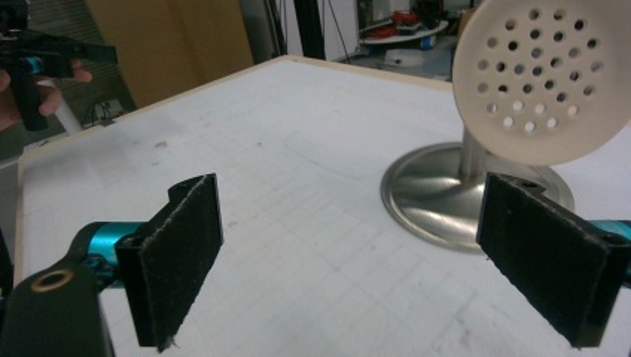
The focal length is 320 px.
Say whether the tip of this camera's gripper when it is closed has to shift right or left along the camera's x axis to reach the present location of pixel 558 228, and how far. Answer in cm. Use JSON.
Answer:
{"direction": "right", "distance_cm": 4.4}

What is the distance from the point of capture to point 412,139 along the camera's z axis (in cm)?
35.6

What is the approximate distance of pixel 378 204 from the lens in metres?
0.277

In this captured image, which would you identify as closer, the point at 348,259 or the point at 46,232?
the point at 348,259

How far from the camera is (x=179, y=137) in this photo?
0.468 m

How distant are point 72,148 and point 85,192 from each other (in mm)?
173

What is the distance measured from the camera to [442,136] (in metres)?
0.350

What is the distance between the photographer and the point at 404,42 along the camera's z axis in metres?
2.811

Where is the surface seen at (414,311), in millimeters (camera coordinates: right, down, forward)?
(60, 80, 193)

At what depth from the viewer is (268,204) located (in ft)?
0.997

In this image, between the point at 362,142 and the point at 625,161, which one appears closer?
the point at 625,161

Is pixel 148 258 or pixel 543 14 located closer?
pixel 148 258

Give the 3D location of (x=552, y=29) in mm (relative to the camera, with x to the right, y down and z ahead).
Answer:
(141, -89, 189)

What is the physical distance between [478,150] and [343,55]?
2566mm

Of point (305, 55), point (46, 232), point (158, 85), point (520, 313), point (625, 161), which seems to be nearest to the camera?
point (520, 313)

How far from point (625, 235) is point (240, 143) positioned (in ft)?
1.292

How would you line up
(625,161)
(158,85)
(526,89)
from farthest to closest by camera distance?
(158,85) → (625,161) → (526,89)

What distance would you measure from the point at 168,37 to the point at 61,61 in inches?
65.72

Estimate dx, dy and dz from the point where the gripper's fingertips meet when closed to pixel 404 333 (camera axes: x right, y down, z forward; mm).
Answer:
(42, 80, 71)

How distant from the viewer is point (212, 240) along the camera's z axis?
92 millimetres

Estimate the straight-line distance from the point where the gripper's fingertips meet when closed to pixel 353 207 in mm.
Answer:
171

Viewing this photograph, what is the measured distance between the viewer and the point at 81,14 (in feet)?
6.484

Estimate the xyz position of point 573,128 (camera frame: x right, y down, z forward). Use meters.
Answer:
(0.171, -0.033, 0.212)

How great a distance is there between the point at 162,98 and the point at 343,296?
1.994m

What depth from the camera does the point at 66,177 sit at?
16.67 inches

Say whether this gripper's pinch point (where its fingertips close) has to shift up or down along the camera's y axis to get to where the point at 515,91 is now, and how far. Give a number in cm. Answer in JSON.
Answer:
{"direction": "up", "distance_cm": 6.6}

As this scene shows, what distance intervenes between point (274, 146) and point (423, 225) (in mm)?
216
